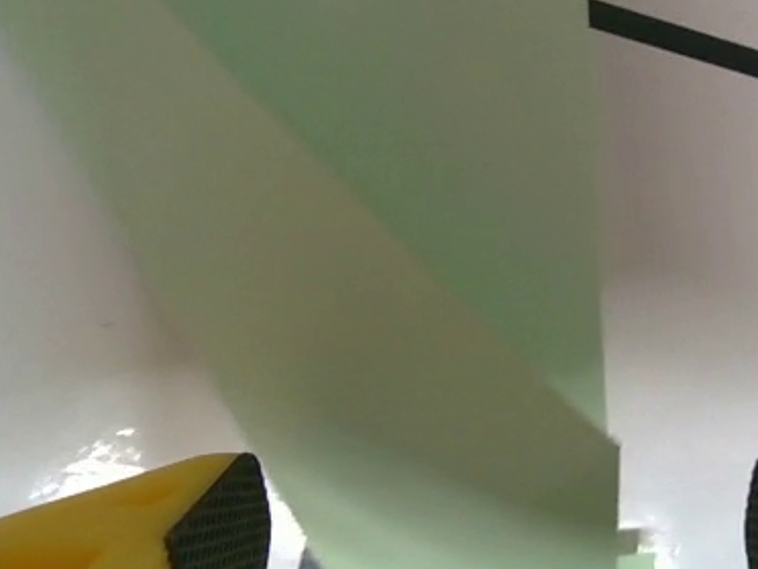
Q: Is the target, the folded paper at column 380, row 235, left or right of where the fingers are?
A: left
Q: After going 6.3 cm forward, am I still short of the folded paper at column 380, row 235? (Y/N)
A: N
